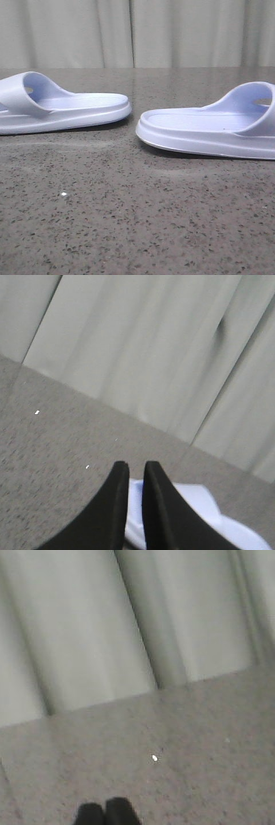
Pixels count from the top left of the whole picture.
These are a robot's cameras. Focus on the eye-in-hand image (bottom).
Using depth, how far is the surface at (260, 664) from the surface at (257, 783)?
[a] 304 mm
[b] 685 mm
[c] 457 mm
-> a
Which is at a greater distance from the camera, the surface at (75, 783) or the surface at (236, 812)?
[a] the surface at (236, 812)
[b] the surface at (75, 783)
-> b
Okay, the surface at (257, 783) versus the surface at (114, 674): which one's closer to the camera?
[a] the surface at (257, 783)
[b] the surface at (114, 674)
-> a
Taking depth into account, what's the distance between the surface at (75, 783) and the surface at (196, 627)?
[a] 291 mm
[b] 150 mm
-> a
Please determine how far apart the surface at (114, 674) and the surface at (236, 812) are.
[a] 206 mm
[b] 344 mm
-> b
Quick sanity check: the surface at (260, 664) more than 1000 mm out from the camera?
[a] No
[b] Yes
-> a
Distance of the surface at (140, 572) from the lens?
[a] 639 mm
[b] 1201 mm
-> a
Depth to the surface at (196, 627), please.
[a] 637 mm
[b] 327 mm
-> a
